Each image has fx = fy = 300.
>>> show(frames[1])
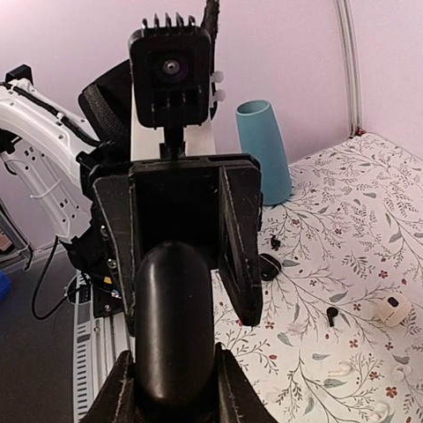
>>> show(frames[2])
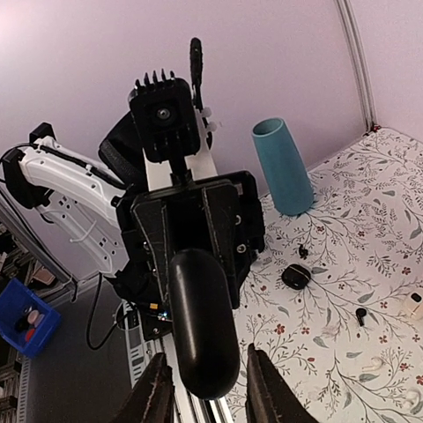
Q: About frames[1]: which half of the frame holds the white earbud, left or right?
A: right
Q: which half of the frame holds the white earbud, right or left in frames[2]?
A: right
